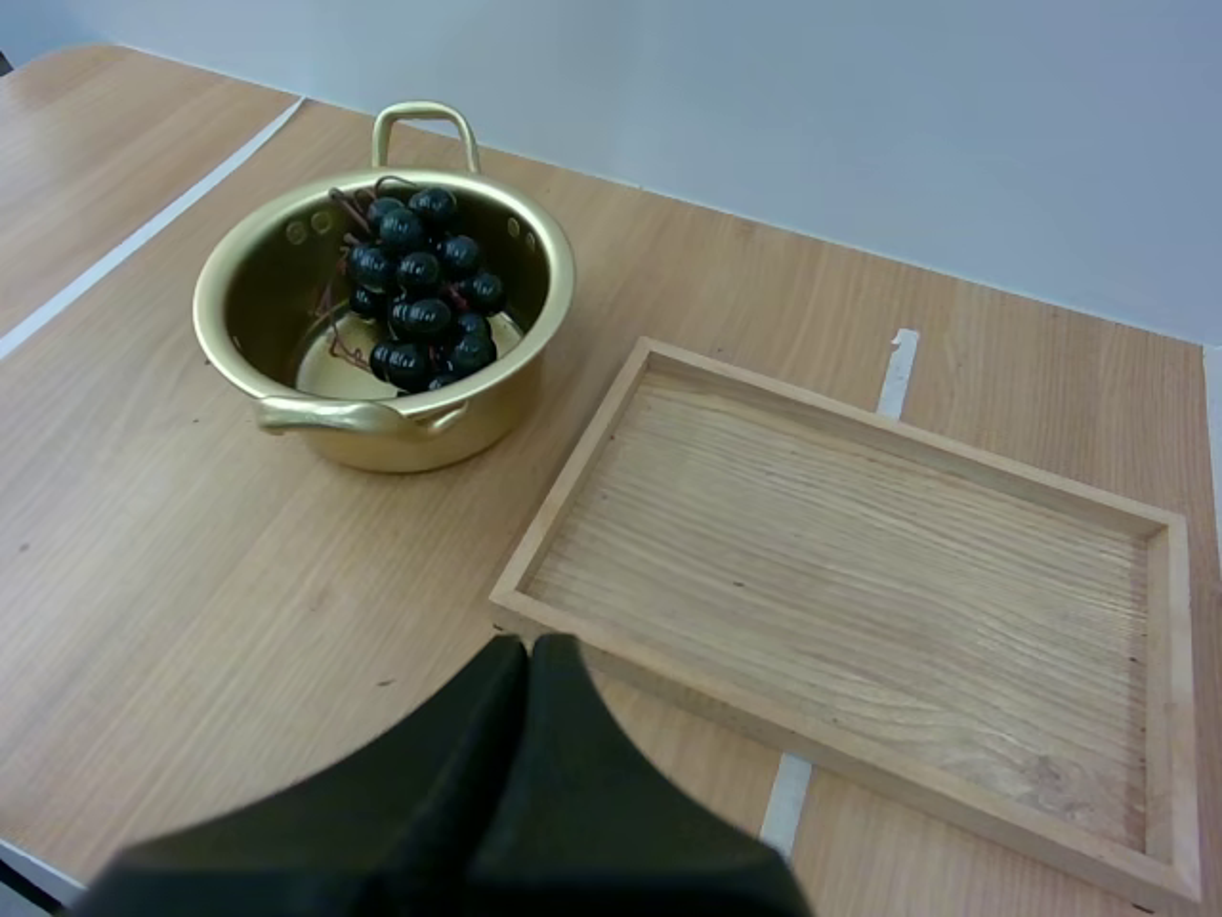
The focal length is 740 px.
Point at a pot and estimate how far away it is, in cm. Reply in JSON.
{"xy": [260, 333], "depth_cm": 35.3}
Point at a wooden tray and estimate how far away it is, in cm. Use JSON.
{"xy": [930, 616], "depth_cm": 30.8}
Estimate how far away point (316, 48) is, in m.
0.502
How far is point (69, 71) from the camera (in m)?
0.550
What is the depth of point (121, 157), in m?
0.490
